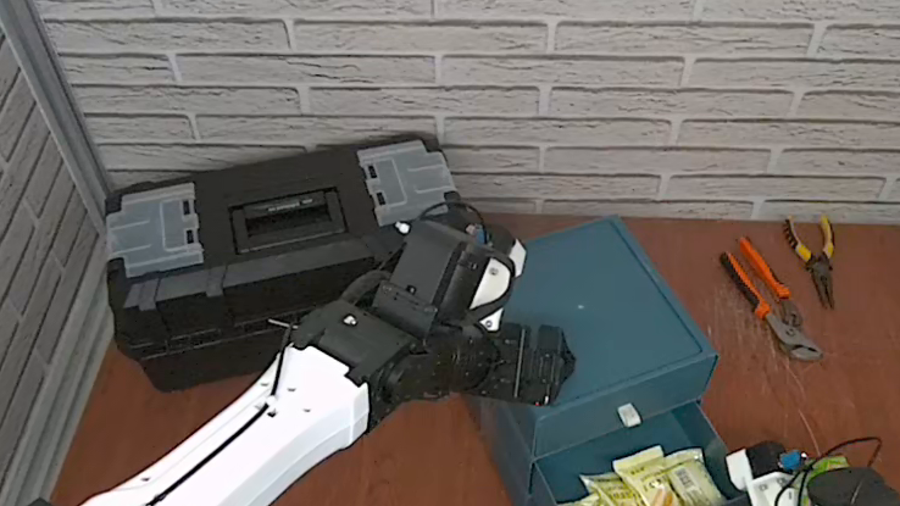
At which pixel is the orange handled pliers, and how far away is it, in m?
(772, 300), 1.145 m
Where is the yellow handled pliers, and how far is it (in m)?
(822, 263), 1.185 m
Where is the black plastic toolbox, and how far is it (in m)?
(206, 276), 0.938 m
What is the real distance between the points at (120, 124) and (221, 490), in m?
0.812
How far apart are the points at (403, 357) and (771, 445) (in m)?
0.367
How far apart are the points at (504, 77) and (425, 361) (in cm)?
58.5
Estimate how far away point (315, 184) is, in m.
1.025
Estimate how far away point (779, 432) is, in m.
1.024
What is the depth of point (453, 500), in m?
0.969
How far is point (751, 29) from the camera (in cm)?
104.3
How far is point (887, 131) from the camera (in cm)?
115.6
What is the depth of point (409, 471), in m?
1.001
